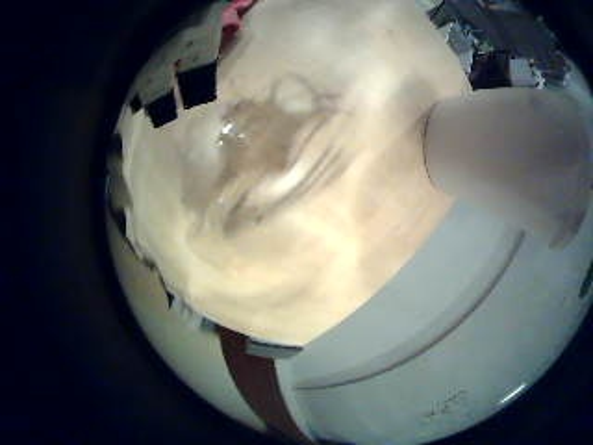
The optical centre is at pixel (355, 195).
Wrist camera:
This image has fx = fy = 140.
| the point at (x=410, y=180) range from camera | 7.5 inches. |
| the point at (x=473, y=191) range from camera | 5.1 inches. |
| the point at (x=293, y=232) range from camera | 6.0 inches. |
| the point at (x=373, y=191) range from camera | 6.8 inches. |
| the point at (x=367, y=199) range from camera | 6.9 inches. |
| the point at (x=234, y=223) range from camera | 4.9 inches. |
